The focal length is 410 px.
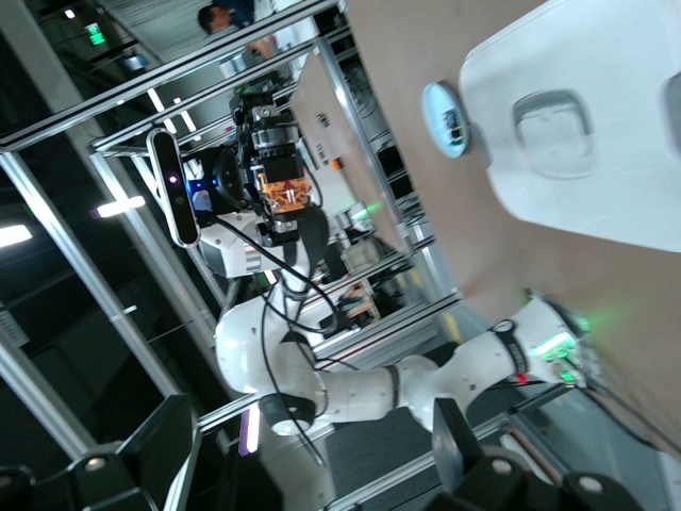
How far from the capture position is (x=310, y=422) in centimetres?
76.1

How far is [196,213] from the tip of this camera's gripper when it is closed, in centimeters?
28.5

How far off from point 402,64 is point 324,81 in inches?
49.27

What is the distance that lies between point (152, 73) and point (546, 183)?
1.29 meters

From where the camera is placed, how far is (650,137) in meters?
0.33

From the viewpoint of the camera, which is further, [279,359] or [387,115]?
[387,115]

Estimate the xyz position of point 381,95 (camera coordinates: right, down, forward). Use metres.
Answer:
(0.132, -0.558, 1.415)

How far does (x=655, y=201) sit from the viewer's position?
0.35 meters

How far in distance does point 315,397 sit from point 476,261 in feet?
2.41

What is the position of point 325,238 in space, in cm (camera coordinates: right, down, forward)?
(-2.1, -2.1, 48.7)

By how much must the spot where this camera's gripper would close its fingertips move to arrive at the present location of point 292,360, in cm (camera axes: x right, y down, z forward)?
(-8.6, 13.6, 61.9)

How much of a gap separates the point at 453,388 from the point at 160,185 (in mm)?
733

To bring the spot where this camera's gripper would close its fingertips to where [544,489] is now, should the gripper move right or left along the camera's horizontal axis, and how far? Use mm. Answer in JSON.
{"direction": "right", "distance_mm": 62}

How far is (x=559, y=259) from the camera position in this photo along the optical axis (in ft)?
2.72

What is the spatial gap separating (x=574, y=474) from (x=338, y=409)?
2.633ft

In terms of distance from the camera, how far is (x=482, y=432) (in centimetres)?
183.3

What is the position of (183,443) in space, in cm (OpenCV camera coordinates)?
(-5.5, 6.5, 14.2)

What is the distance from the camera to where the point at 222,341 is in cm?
71.3

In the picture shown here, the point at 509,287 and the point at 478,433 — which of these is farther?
the point at 478,433

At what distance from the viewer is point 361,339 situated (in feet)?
5.28

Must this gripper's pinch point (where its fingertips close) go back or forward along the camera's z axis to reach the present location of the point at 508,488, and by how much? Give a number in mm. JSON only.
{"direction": "back", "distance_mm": 67}

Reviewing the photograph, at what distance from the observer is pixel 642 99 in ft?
1.05

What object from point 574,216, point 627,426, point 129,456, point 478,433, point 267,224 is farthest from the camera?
point 478,433

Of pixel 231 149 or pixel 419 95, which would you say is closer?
pixel 231 149

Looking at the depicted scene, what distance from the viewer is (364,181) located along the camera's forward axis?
8.188ft

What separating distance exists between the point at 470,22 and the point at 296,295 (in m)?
0.58

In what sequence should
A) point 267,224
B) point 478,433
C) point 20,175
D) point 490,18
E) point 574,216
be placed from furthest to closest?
point 478,433 > point 20,175 > point 490,18 > point 574,216 > point 267,224
